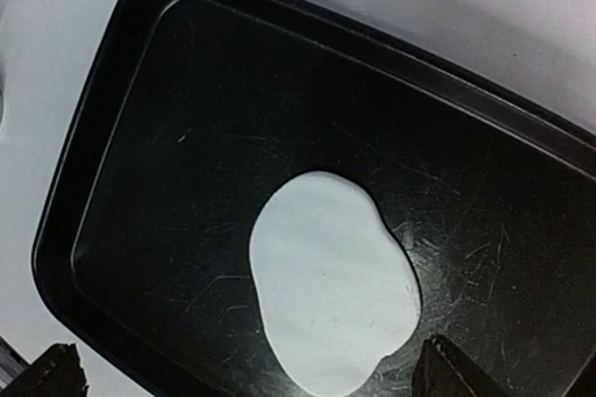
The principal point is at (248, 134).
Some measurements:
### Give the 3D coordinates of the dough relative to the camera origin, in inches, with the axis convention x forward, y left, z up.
(9.2, -1.8, -3.1)

